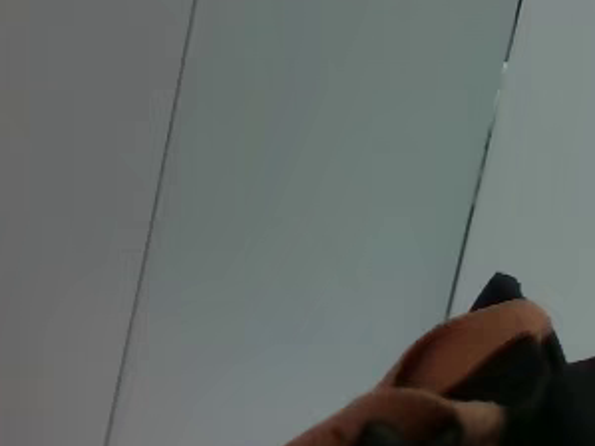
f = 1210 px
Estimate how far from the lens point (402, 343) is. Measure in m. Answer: Around 0.937 m.
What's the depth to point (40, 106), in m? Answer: Around 0.536 m.
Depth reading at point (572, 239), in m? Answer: Around 0.932 m.
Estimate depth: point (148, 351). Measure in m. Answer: Around 0.658 m.
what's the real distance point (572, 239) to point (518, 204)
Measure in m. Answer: Around 0.051 m.
